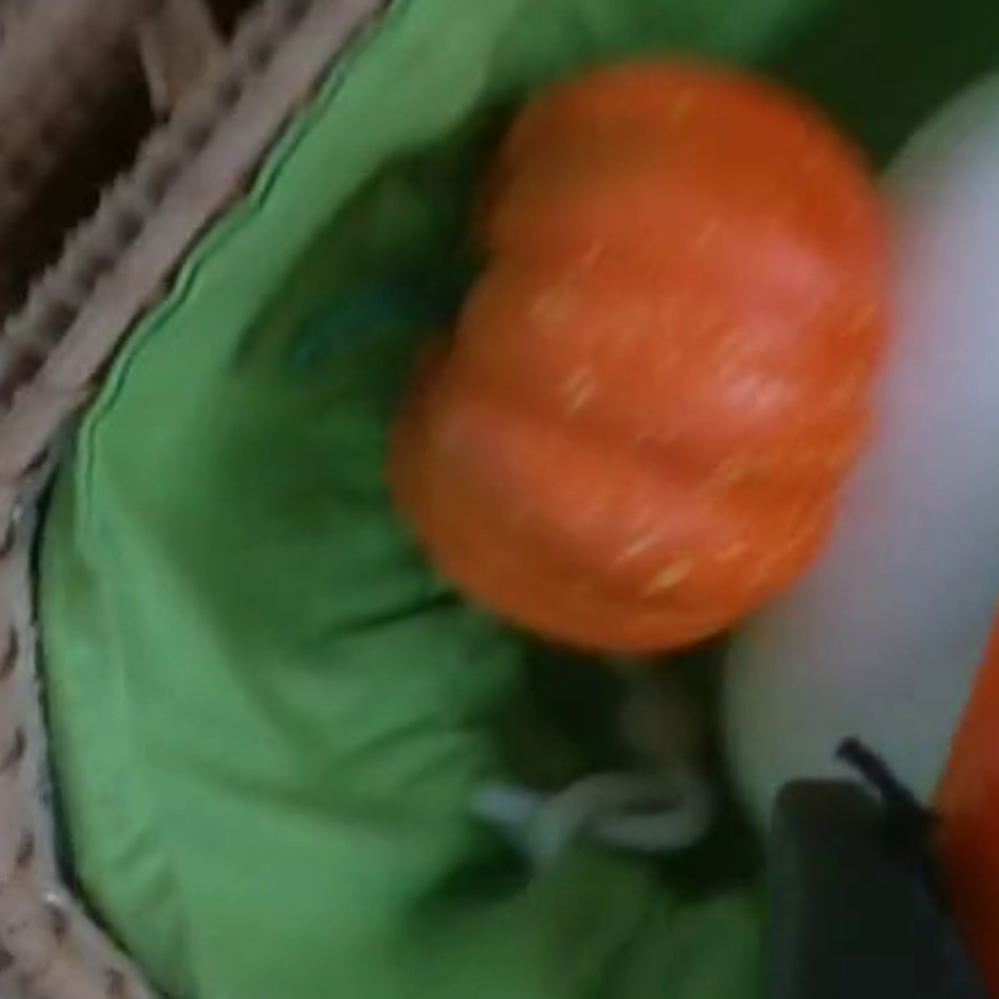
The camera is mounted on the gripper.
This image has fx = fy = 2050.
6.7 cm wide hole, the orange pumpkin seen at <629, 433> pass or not Yes.
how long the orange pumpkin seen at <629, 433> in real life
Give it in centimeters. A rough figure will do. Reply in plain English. I'd say 8 cm.
